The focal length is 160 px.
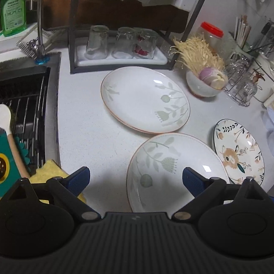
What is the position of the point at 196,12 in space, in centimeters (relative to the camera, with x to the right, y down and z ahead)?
(14.8, -30.6, 27.8)

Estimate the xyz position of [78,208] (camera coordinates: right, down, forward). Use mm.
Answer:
(-27, 34, 64)

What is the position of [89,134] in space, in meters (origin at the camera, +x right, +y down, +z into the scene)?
(-0.081, -0.004, 0.260)

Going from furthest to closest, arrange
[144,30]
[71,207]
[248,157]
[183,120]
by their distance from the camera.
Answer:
[144,30] → [248,157] → [183,120] → [71,207]

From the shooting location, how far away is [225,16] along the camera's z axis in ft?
1.38

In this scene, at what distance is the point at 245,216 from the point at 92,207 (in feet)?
0.65

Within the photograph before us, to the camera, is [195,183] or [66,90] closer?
[195,183]

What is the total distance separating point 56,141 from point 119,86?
170 mm

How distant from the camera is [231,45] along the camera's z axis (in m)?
0.47

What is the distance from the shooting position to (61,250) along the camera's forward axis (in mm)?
38

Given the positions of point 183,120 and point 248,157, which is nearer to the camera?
point 183,120

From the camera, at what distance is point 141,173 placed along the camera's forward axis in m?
0.23

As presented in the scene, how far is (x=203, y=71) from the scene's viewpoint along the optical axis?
32.5cm

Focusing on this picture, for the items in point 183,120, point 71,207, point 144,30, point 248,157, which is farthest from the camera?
point 144,30

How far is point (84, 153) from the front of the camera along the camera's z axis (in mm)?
240

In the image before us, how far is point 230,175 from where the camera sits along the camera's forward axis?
0.927ft

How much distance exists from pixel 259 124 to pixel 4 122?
2.539ft

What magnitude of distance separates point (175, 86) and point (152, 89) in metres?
0.05

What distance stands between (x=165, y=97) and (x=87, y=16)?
0.28 meters

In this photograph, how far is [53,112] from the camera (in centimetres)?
26.3

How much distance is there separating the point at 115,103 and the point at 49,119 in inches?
5.10

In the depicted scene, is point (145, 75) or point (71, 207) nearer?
point (71, 207)

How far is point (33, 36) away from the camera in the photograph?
31.0cm
